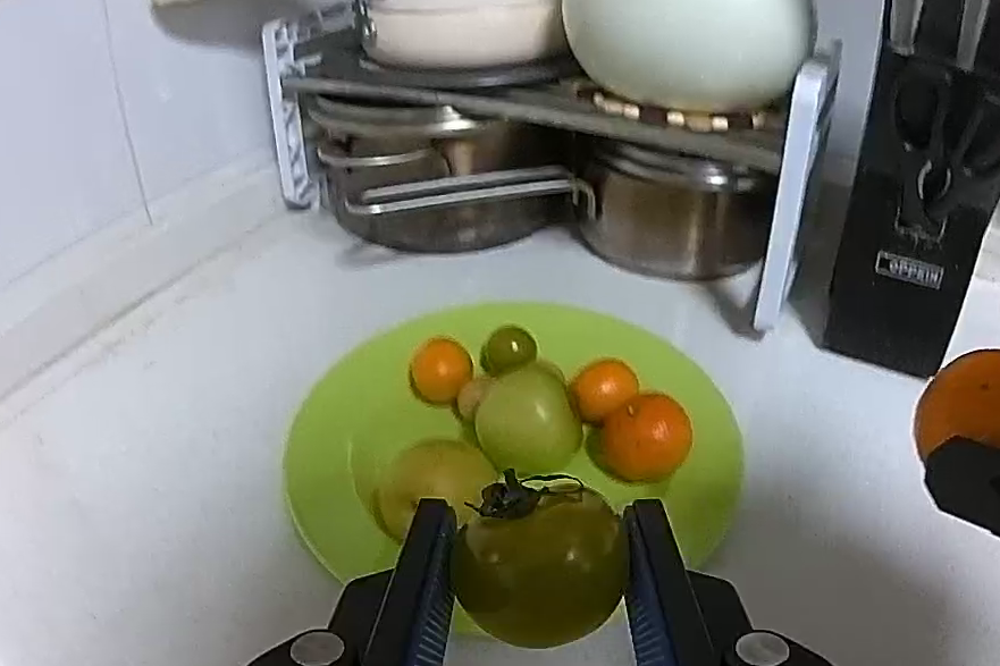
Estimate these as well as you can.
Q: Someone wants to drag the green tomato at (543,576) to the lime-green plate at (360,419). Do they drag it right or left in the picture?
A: left
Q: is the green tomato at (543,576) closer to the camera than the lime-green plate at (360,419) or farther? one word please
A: closer
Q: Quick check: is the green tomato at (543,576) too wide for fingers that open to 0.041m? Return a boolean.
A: false
